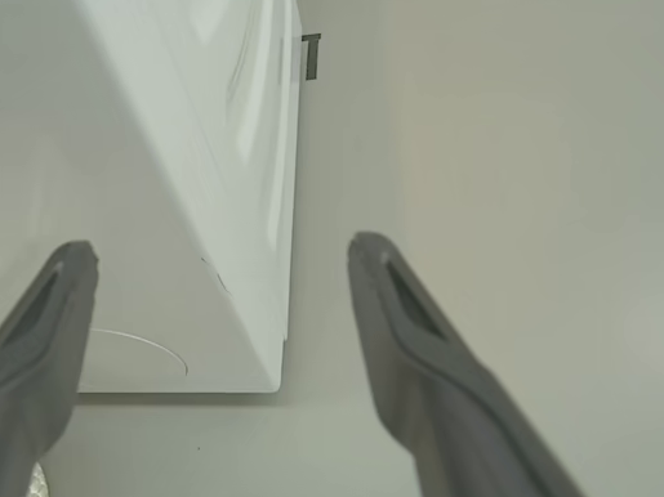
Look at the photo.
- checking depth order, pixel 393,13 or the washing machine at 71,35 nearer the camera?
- The washing machine at 71,35
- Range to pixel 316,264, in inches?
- About 21.8 in
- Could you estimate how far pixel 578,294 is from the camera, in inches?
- About 20.2 in
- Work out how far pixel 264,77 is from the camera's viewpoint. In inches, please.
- About 18.8 in
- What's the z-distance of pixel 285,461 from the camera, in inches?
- About 18.3 in
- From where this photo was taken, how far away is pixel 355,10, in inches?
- About 29.4 in
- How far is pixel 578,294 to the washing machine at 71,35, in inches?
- About 16.8 in
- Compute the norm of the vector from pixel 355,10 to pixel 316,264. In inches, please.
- About 14.1 in
